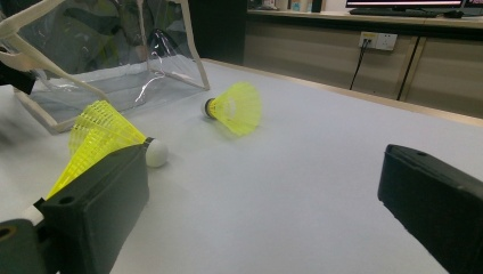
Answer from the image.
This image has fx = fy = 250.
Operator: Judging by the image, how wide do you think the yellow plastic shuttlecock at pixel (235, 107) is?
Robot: 5.9 cm
